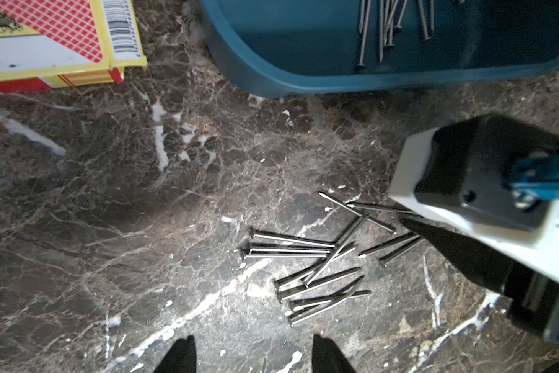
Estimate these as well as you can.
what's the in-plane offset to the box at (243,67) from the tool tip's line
Left 0.5 cm, up 8.7 cm

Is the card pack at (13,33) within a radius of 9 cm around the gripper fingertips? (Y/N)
N

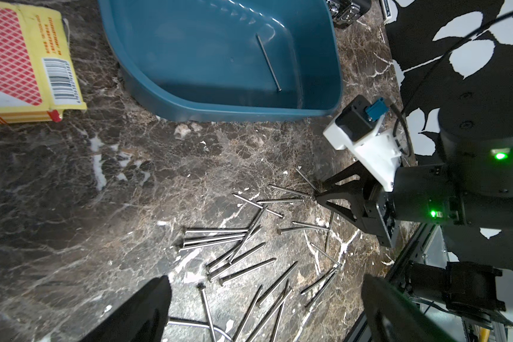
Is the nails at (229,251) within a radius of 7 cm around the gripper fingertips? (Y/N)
N

